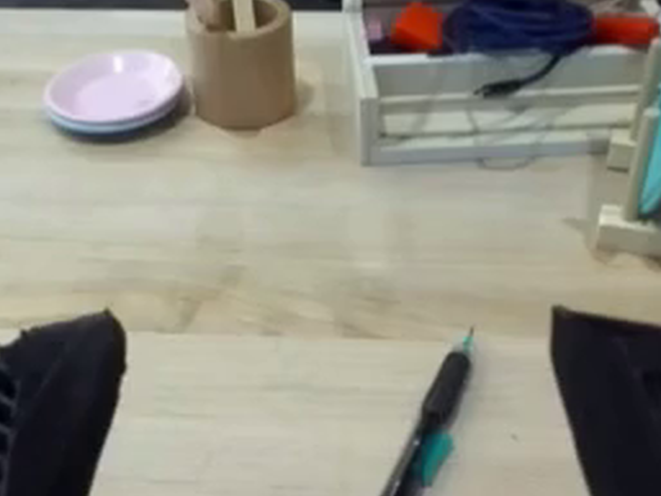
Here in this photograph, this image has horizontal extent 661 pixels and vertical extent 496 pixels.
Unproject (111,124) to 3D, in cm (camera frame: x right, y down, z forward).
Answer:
(-11.9, -6.7, 51.4)

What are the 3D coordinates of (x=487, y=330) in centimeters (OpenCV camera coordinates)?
(6.7, 3.5, 40.4)

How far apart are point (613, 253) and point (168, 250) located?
0.691 feet

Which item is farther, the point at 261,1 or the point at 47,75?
the point at 47,75

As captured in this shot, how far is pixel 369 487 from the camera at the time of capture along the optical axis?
343mm

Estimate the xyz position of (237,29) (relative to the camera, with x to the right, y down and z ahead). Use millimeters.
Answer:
(-52, -122, 525)

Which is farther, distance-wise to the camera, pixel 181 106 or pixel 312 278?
pixel 181 106

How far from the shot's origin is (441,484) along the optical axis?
0.343m

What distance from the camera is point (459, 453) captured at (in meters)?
0.353

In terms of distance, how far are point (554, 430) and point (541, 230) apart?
4.95 inches

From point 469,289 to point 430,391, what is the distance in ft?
0.235

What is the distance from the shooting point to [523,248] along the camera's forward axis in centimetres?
44.7

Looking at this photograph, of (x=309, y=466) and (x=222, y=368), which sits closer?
(x=309, y=466)

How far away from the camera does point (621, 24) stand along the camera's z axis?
512 mm

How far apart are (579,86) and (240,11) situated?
0.190m

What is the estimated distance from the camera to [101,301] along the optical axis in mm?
422

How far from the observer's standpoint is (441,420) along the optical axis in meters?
0.358

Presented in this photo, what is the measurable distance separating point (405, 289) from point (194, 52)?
0.189m

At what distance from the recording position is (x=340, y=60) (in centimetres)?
59.3

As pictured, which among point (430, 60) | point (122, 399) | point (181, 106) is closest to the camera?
point (122, 399)

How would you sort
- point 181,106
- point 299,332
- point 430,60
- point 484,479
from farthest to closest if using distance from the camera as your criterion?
point 181,106, point 430,60, point 299,332, point 484,479

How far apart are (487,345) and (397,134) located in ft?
0.479

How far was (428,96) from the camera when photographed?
1.640 feet
